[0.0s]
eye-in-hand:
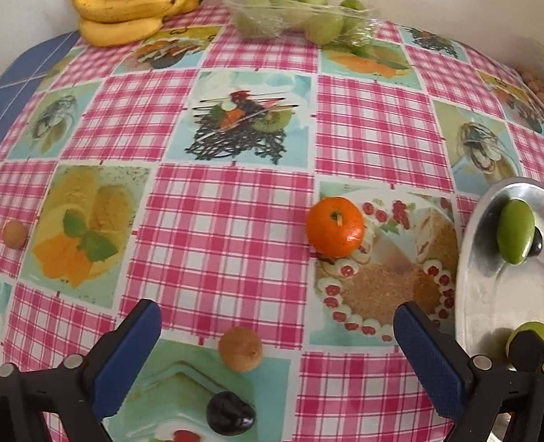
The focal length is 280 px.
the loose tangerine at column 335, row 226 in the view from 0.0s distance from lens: 0.157 m.
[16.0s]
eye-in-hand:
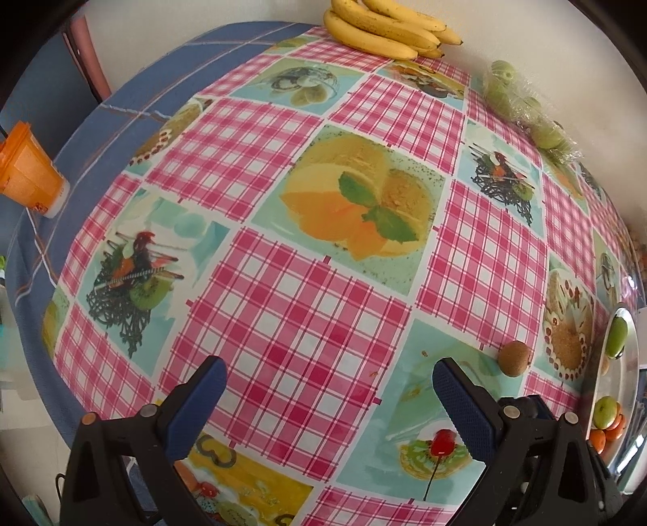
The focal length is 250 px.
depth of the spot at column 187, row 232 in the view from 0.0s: 0.185 m.
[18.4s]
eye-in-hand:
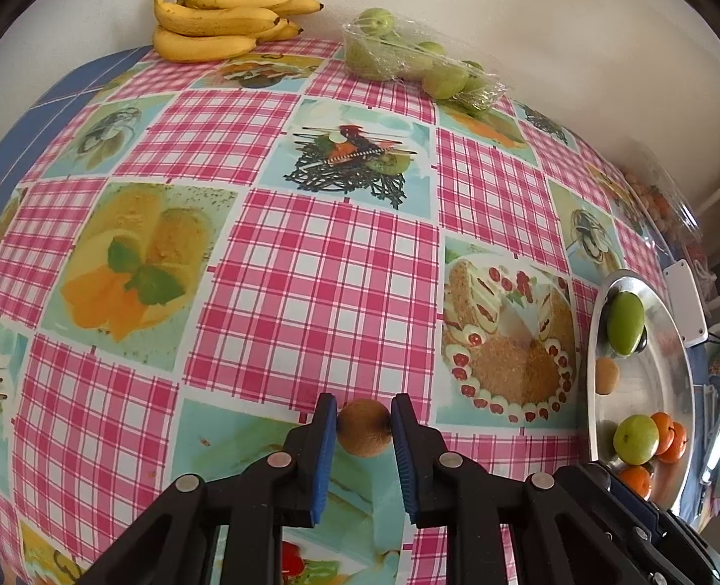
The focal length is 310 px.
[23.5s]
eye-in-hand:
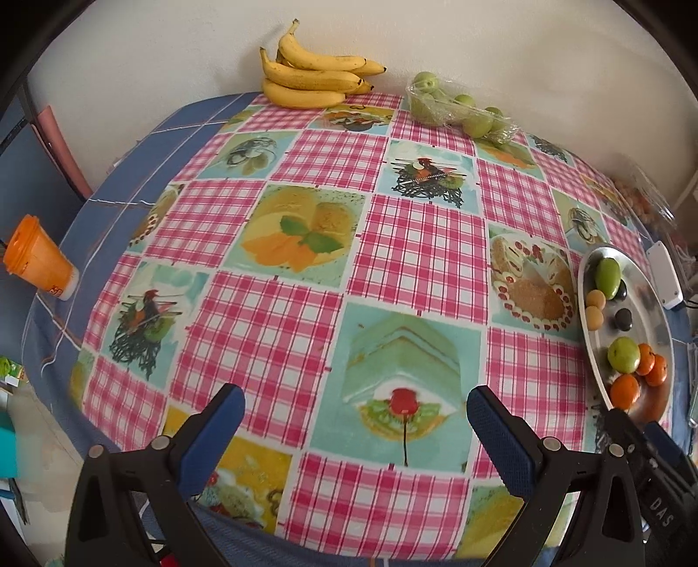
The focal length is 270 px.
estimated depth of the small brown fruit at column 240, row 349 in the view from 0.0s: 0.136 m.
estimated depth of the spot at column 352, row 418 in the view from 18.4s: 0.115 m.
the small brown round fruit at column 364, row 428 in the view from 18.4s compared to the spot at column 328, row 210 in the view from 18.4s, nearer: The small brown round fruit at column 364, row 428 in the view from 18.4s.
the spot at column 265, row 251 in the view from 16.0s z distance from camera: 0.151 m.
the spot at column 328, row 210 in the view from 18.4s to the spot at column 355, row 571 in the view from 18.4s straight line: 0.195 m.
